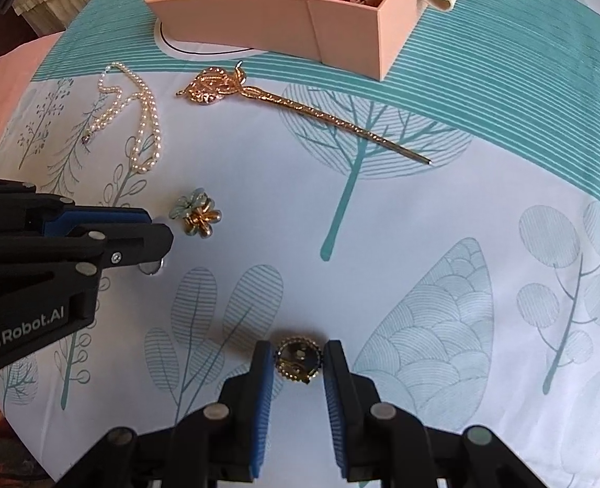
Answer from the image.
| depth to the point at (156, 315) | 0.149 metres |
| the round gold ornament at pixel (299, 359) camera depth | 0.126 metres |
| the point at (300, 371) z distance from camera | 0.125 metres |
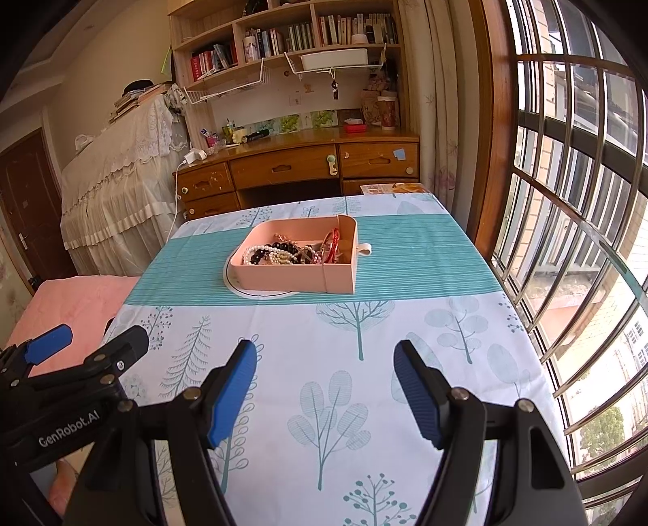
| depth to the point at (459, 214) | 0.909 metres |
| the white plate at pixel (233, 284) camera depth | 0.375 metres |
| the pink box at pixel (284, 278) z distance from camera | 0.330 metres |
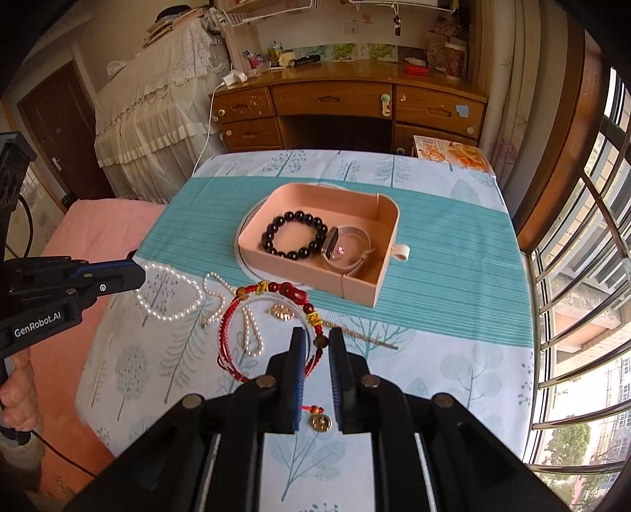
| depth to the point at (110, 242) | 0.660 metres |
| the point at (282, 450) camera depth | 0.179 metres |
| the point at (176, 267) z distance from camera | 0.343 metres |
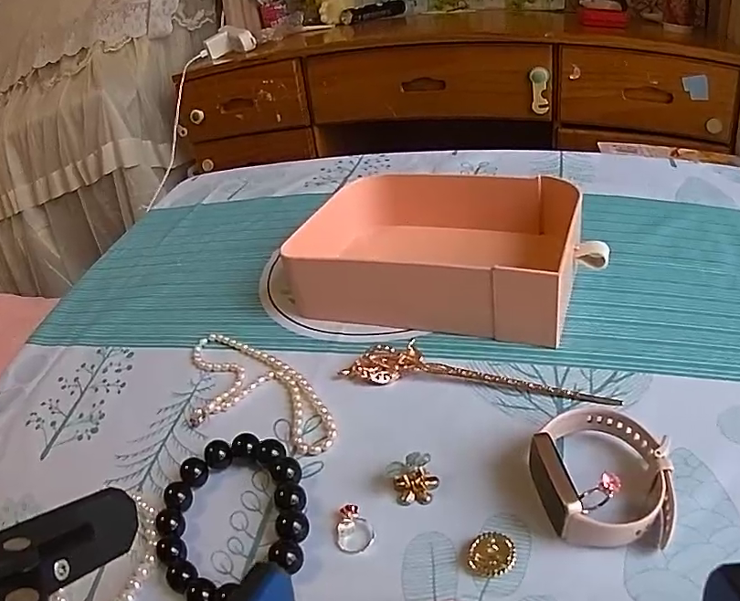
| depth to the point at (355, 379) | 0.308 metres |
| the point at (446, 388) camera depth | 0.289 metres |
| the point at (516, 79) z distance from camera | 0.959 metres |
